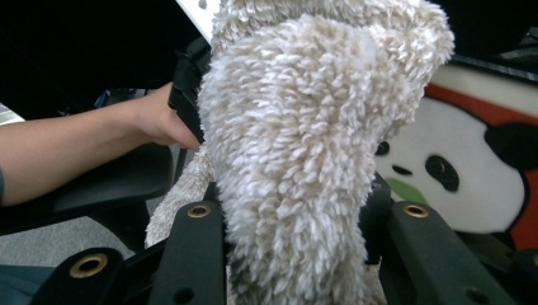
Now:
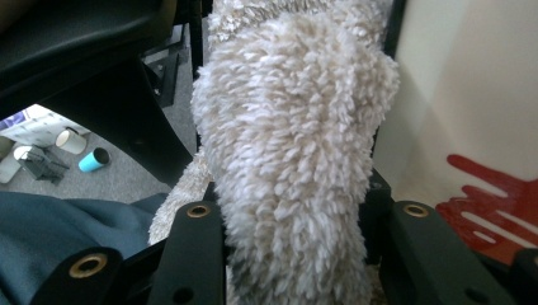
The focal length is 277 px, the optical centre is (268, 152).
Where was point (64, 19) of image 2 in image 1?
[121, 179]
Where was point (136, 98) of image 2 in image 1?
[141, 206]
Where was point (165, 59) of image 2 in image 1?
hidden
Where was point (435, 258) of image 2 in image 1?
on the gripper
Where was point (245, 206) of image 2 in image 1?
moved
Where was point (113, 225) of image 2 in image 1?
hidden
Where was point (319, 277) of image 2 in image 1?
moved
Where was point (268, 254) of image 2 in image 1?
moved
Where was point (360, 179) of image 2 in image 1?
moved
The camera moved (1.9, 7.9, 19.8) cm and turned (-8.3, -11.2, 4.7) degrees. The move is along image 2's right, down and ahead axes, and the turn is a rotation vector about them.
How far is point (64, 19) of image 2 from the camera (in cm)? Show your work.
In image 1: (121, 179)
Lens distortion: small
Without the rotation = (121, 179) rotated by (8.3, 11.2, -4.7) degrees = (186, 147)
Disparity in y = 147 - 19 = 128 px
Pixels from centre = 147 - 152 = -5 px
Depth = (focal length * move down - pixels from centre * move ahead) / disparity = (277 * 7.9 - (-5) * 19.8) / 128 = (2188.3 - (-99)) / 128 = 2287.3 / 128 = 17.9 cm
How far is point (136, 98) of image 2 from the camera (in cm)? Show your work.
In image 1: (141, 206)
Lens distortion: small
Without the rotation = (141, 206) rotated by (8.3, 11.2, -4.7) degrees = (206, 170)
Disparity in y = 170 - 98 = 72 px
Pixels from centre = 170 - 152 = 18 px
Depth = (focal length * move down - pixels from centre * move ahead) / disparity = (277 * 7.9 - 18 * 19.8) / 72 = (2188.3 - 356.4) / 72 = 1831.9 / 72 = 25.4 cm
